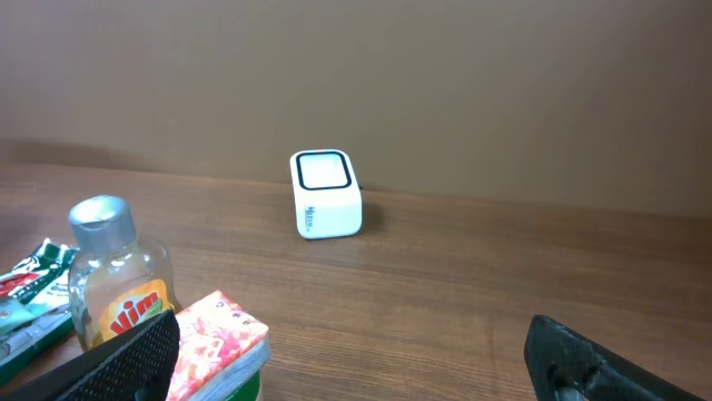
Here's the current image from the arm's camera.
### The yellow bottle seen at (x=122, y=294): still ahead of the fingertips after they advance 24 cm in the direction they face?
No.

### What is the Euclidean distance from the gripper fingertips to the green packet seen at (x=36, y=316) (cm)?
Close to 37.6 cm.

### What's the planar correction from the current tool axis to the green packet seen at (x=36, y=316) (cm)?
To center the green packet seen at (x=36, y=316) on the tool axis, the gripper moves 28.9 cm to the left and 16.1 cm down.

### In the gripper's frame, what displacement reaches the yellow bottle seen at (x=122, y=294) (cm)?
The gripper should go 14.1 cm to the left, 7.3 cm down and 10.2 cm forward.

